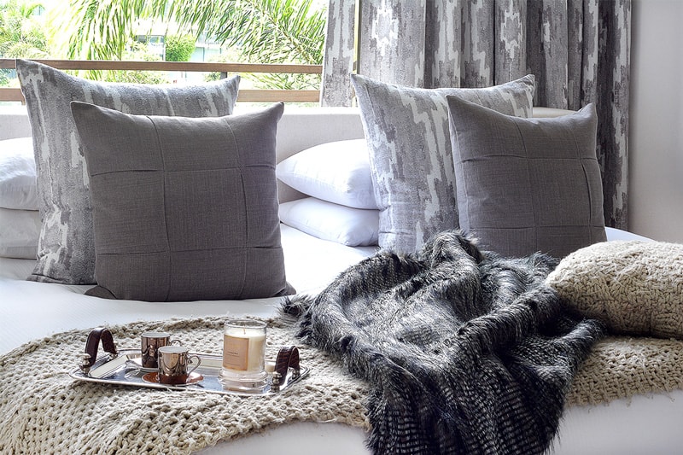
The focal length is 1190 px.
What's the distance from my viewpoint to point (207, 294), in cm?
250.6 cm
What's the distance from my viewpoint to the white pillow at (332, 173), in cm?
310.9 cm
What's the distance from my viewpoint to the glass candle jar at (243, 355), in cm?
190.3 cm
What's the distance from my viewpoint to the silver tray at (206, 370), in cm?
199.7 cm
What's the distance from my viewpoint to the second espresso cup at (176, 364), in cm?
191.1 cm
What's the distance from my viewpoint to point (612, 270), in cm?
222.6 cm
